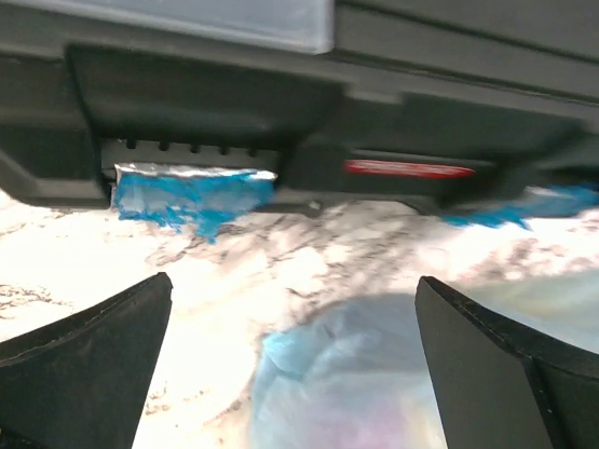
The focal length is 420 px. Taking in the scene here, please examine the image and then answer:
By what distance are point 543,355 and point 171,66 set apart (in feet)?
0.378

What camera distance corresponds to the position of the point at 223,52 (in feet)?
0.395

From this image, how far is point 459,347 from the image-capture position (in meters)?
0.109

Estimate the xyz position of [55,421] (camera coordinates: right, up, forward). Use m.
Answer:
(-0.049, -0.039, 0.084)

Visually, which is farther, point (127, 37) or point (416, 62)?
point (416, 62)

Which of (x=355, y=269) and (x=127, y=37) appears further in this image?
(x=355, y=269)

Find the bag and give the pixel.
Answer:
[394,402]

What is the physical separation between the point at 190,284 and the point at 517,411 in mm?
267

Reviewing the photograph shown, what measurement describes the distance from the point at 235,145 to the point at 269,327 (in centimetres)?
19.6

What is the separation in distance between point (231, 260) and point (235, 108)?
19.7 cm

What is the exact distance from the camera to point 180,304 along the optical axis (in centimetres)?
31.3

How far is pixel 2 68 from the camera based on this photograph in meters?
0.108

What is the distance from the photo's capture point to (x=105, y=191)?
193mm

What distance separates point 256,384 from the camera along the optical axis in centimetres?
33.0

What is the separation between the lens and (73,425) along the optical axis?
90mm

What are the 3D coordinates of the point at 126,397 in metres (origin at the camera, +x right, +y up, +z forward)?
(-0.047, -0.048, 0.116)

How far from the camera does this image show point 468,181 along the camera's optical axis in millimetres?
240

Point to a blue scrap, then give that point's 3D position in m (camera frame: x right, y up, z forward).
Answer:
(189,191), at (-0.049, 0.015, 0.191)

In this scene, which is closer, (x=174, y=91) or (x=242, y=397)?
(x=174, y=91)
